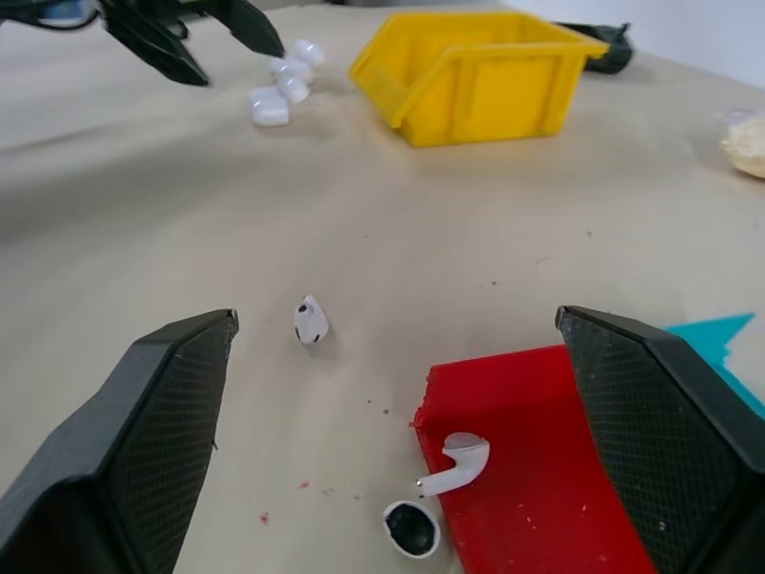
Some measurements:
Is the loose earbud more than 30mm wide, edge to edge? no
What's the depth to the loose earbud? 228mm
